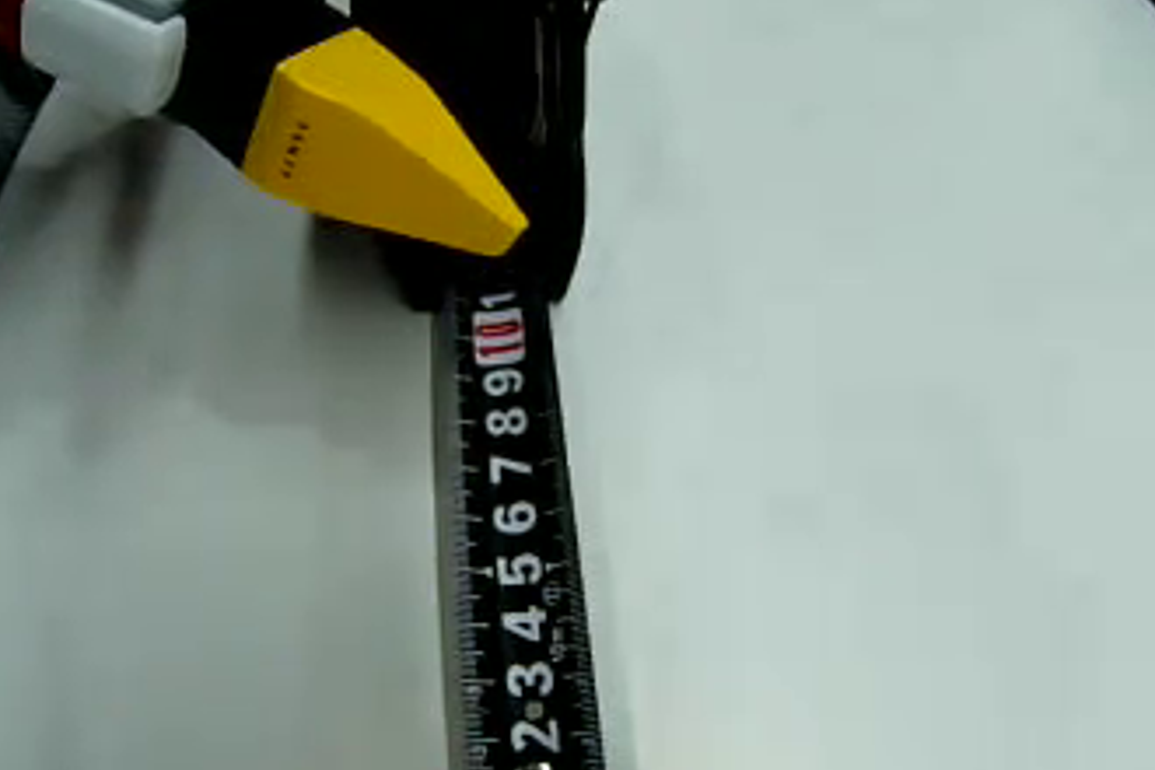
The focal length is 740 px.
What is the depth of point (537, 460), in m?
0.128
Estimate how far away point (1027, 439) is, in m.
0.157
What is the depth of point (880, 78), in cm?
21.1
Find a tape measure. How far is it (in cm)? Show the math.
Position in the image: (519, 642)
Edge pixels: (449, 582), (577, 568)
Size in the image = √((577 − 449)² + (582 − 568)²) = 129 px
True size ≈ 2.1 cm
Depth = focal length × true size ÷ size in the image = 740 × 2.1 ÷ 129 = 12.0 cm
